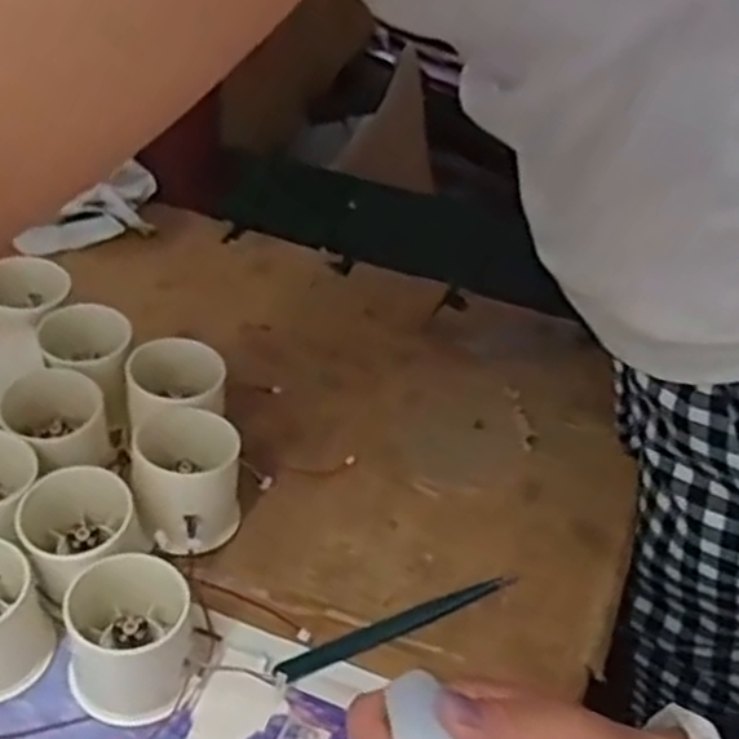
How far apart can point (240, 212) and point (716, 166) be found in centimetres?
42.8

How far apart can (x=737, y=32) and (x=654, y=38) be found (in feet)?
0.07

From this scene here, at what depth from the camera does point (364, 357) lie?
588mm

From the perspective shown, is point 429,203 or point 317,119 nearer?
point 429,203

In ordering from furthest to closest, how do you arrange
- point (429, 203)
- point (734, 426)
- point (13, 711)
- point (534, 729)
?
point (429, 203)
point (734, 426)
point (13, 711)
point (534, 729)

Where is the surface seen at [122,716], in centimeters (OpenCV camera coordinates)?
(-10.5, 14.8, 38.3)

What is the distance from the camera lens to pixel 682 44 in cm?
29.2

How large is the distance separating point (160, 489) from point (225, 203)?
319 mm

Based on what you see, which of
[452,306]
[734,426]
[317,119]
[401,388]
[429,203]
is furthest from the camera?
[317,119]

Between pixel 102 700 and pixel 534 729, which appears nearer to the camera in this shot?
pixel 534 729

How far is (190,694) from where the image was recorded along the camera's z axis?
0.39m

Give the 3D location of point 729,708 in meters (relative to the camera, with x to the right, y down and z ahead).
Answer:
(0.200, 0.190, 0.527)

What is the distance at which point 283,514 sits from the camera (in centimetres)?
48.0

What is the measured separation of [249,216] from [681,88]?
0.44 metres

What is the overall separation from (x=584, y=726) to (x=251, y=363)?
1.030 ft

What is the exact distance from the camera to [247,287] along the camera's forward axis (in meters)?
0.64

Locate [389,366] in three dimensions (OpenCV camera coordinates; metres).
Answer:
(0.011, -0.001, 0.580)

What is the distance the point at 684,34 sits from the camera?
0.29 m

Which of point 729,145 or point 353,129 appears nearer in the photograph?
point 729,145

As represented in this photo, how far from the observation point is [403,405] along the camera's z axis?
54.9 centimetres

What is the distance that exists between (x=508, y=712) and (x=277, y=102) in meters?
0.88

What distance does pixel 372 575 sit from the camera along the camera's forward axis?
455 mm

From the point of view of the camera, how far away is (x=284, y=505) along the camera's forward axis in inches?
19.11
